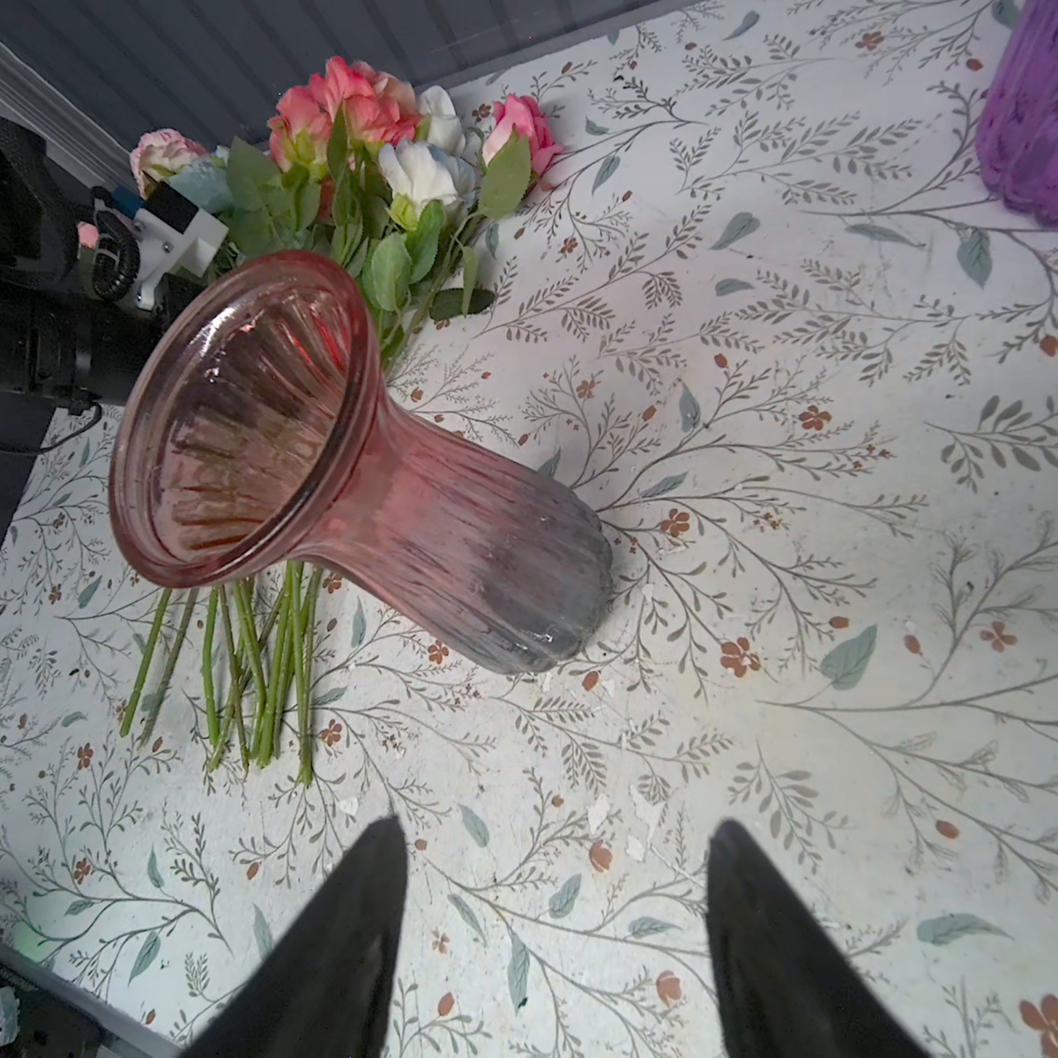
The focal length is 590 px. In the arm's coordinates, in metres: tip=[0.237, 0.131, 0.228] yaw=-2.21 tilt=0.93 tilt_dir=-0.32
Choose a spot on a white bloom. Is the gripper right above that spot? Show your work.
White bloom: pixel (424, 174)
Where the gripper would land: (732, 805)
Offset right in the image ≈ -0.156 m
Offset up in the image ≈ 0.384 m
Image right, in the arm's axes = (cos(yaw), sin(yaw)) = (cos(-2.21), sin(-2.21)) = (-0.597, -0.803)
Image up, in the arm's axes = (-sin(yaw), cos(yaw)) = (0.803, -0.597)
Move = offset right × image right + offset up × image up = -0.156 × (-0.597, -0.803) + 0.384 × (0.803, -0.597) = (0.401, -0.104) m
Target = tip + move = (0.237, 0.131) + (0.401, -0.104) = (0.638, 0.027) m
Distance to move = √(0.401² + (-0.104)²) = 0.414 m
Lined up (within 0.02 m)? 0.414 ≥ 0.02, so no
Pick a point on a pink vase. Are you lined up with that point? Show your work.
Pink vase: pixel (271, 460)
Where the gripper would land: (732, 805)
Offset right in the image ≈ -0.124 m
Offset up in the image ≈ 0.111 m
Image right, in the arm's axes = (cos(yaw), sin(yaw)) = (cos(-2.21), sin(-2.21)) = (-0.597, -0.803)
Image up, in the arm's axes = (-sin(yaw), cos(yaw)) = (0.803, -0.597)
Move = offset right × image right + offset up × image up = -0.124 × (-0.597, -0.803) + 0.111 × (0.803, -0.597) = (0.163, 0.033) m
Target = tip + move = (0.237, 0.131) + (0.163, 0.033) = (0.400, 0.164) m
Distance to move = √(0.163² + 0.033²) = 0.166 m
Lined up (within 0.02 m)? 0.166 ≥ 0.02, so no
